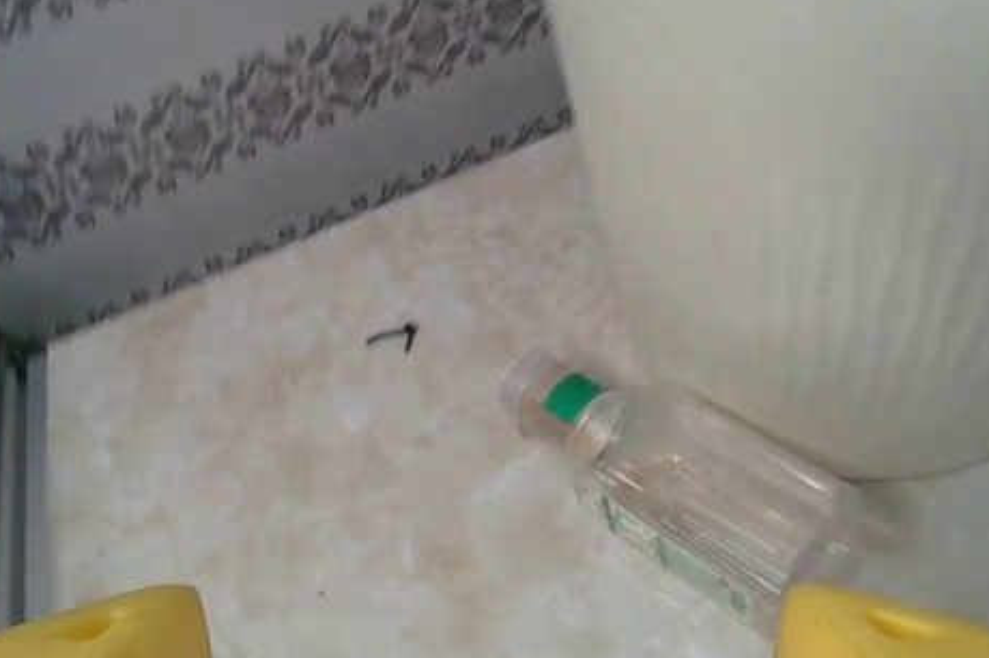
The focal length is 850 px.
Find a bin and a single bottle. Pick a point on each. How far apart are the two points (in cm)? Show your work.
Bin: pixel (876, 170), depth ≈ 23.9 cm
Single bottle: pixel (704, 504), depth ≈ 32.6 cm
Gap in the image plane ≈ 11.8 cm
Depth gap = 32.6 - 23.9 = 8.7 cm
Distance = √(gap in the image plane² + depth gap²) = √(11.8² + 8.7²) = 14.7 cm
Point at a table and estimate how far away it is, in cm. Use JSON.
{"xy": [338, 515], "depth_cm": 41.7}
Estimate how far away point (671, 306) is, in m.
0.345
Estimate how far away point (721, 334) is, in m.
0.332
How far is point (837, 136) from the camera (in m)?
0.234
